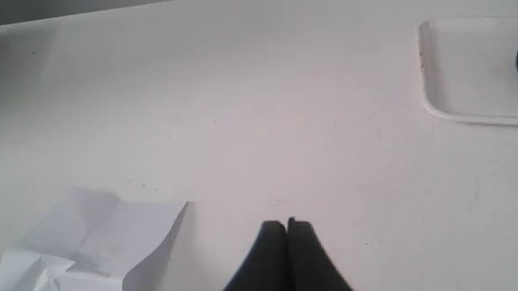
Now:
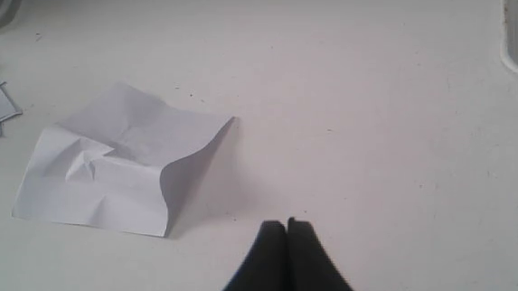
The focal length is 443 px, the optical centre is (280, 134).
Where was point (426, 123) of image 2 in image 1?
[363, 179]
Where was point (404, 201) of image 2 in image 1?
[352, 262]
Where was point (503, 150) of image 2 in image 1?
[433, 195]
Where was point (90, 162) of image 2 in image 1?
[54, 278]
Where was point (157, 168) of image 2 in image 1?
[119, 277]
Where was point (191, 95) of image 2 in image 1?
[144, 185]
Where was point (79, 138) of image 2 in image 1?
[40, 256]
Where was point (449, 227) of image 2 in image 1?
[393, 281]
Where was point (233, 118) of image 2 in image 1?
[187, 204]
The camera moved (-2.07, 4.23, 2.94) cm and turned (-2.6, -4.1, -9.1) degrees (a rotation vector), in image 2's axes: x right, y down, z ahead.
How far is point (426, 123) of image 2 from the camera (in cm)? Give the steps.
Same point in image 1: (363, 179)
Lens distortion: small
Without the rotation = (363, 179) rotated by (2.6, 4.1, 9.1) degrees = (389, 175)
Shift in y = 175 − 123 = 52 px
Pixels from centre = 175 − 134 = 41 px
Depth = (focal length × move down − pixels from centre × move ahead) / shift = (443 × 4.23 − 41 × 2.94) / 52 = (1873.89 − 120.54) / 52 = 1753.35 / 52 = 33.7 cm
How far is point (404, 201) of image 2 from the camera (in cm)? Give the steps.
Same point in image 1: (352, 262)
Lens distortion: small
Without the rotation = (352, 262) rotated by (2.6, 4.1, 9.1) degrees = (364, 254)
Shift in y = 254 − 201 = 53 px
Pixels from centre = 254 − 134 = 120 px
Depth = (focal length × move down − pixels from centre × move ahead) / shift = (443 × 4.23 − 120 × 2.94) / 53 = (1873.89 − 352.8) / 53 = 1521.09 / 53 = 28.7 cm
